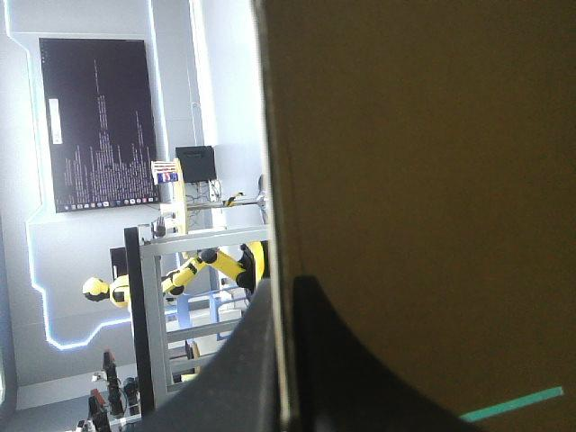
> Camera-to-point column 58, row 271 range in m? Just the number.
4.52
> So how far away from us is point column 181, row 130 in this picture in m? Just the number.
4.90
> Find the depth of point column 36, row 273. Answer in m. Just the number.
4.46
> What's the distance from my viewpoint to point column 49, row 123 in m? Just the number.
4.54
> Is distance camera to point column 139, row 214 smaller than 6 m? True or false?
true
